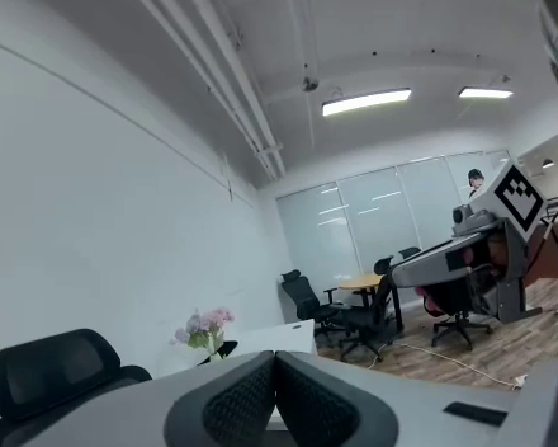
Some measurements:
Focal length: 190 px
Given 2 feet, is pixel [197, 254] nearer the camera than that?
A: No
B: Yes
A
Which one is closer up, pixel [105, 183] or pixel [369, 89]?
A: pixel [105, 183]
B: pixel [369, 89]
A
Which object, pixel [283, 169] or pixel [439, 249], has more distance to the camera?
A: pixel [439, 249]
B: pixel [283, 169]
B
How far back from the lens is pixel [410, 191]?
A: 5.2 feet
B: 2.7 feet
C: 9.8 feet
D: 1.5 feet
C
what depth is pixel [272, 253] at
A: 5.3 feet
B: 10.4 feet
B
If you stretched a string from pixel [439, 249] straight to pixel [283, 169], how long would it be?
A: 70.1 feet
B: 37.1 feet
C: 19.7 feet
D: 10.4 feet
D
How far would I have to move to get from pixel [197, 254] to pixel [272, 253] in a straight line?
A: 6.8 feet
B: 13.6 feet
A
